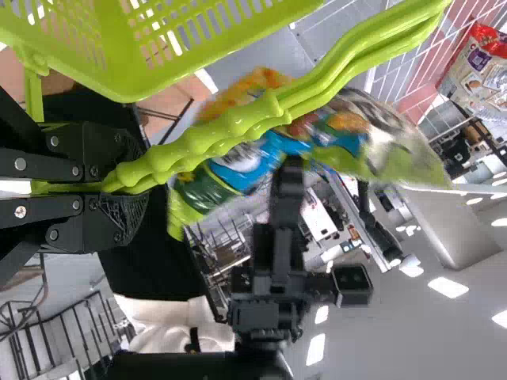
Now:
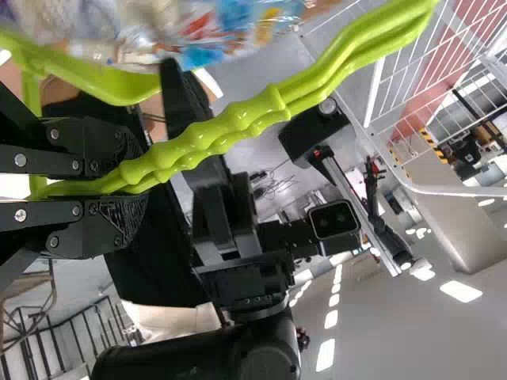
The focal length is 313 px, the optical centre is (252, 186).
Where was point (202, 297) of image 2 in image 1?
[196, 291]
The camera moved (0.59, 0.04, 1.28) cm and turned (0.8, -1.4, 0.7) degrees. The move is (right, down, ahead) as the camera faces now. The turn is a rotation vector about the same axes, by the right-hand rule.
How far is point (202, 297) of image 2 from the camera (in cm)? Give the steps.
Match in image 1: (196, 291)
Lens distortion: small
Without the rotation = (196, 291) rotated by (-0.8, 1.4, -0.7) degrees = (205, 296)
Shift in x = 205 - 202 = 3 px, too small to triangulate
Estimated depth ≈ 95.6 cm
